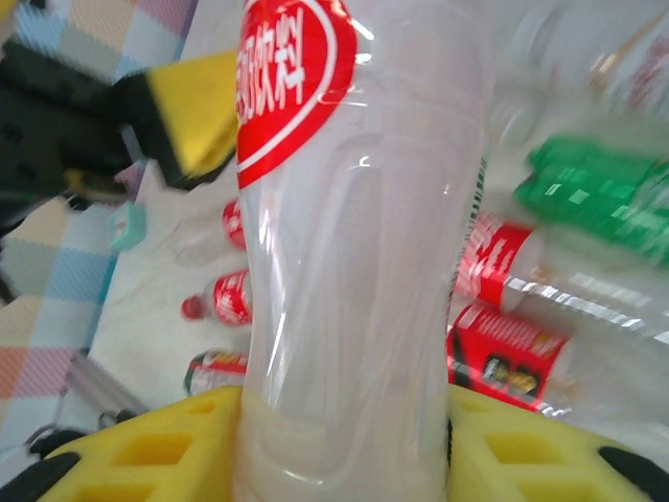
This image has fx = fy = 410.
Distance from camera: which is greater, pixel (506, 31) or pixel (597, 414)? pixel (506, 31)
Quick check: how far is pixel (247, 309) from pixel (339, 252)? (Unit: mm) about 357 mm
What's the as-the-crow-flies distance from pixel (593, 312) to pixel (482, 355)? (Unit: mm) about 96 mm
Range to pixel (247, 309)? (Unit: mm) about 409 mm
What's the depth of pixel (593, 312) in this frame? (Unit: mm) about 284 mm
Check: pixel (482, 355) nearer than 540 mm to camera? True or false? true
